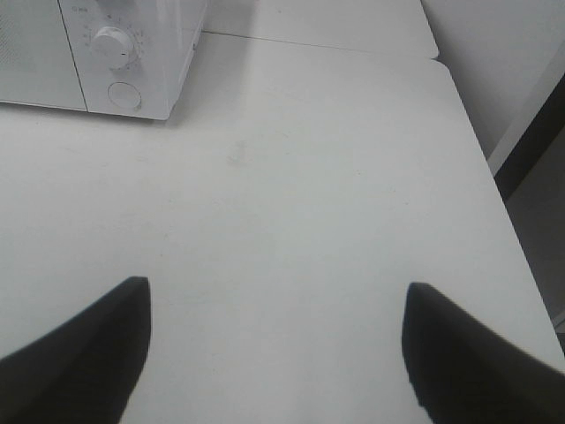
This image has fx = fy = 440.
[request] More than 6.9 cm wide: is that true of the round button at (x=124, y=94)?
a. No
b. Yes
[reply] a.
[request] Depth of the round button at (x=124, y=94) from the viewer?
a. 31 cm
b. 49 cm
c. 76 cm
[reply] b.
